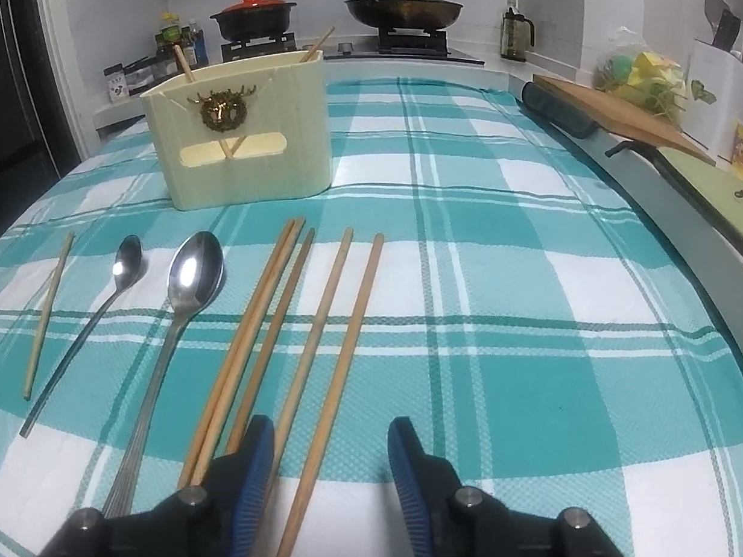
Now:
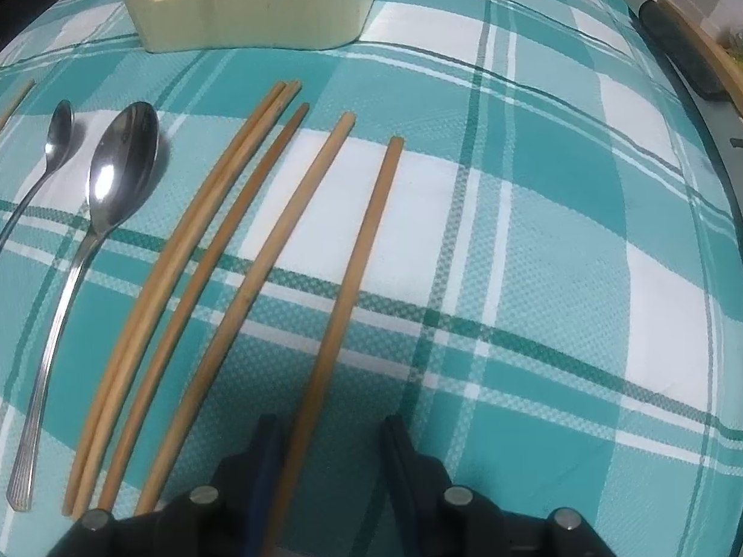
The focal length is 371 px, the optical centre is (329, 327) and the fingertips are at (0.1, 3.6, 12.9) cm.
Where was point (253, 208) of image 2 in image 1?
[298, 289]
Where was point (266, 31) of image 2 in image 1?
[270, 187]
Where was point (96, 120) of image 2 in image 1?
[154, 255]
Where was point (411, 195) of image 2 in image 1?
[395, 263]
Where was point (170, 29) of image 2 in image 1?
[200, 189]
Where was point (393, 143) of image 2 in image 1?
[377, 238]
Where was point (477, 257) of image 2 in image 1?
[447, 284]
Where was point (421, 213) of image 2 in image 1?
[404, 271]
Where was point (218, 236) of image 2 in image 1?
[280, 306]
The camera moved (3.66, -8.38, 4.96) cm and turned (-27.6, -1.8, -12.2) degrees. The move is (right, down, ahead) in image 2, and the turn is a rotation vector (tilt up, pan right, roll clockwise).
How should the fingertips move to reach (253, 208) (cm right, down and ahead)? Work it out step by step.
Same point in image 1: (298, 289)
Lens distortion: small
Without the rotation = (298, 289) rotated by (27.6, 1.8, 12.2) degrees = (337, 78)
Shift in y = 78 - 208 = -130 px
Pixels from centre = 78 - 327 = -249 px
Depth = (focal length · move down - pixels from centre · move ahead) / shift = (371 · (-8.38) - (-249) · 4.96) / (-130) = (-3108.98 - (-1235.04)) / (-130) = -1873.94 / (-130) = 14.4 cm
Right of the camera ≈ -3.1 cm
Down from the camera ≈ -4.9 cm
From the fingertips = (right, down, depth) - fingertips = (-3.1, -4.9, 14.4) - (0.1, 3.6, 12.9) = (-3.2, -8.5, 1.5) cm
Between the fingers? no
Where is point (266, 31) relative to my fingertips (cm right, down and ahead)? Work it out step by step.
Same point in image 1: (270, 187)
Lens distortion: too large to triangulate
Depth ≈ 17.0 cm
Right of the camera ≈ -3.8 cm
Down from the camera ≈ -18.0 cm
From the fingertips = (right, down, depth) - fingertips = (-3.8, -18.0, 17.0) - (0.1, 3.6, 12.9) = (-3.9, -21.6, 4.1) cm
Between the fingers? no
